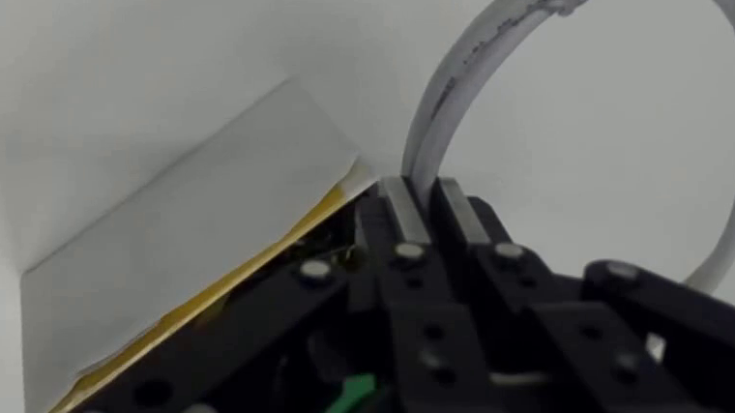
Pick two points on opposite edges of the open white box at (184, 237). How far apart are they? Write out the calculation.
Physical span ≈ 17.1 cm
Endpoints: (23, 359), (336, 125)
Span in the image = √((336 - 23)² + (359 - 125)²) = 391 px
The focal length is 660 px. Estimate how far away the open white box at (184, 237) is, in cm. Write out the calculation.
Depth = focal length × physical span / span in the image = 660 × 17.1 / 391 = 28.9 cm
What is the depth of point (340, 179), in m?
0.260
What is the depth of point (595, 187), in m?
0.471
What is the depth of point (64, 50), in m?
0.294
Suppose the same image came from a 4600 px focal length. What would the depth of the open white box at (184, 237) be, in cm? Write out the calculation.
Depth = focal length × physical span / span in the image = 4600 × 17.1 / 391 = 201.2 cm
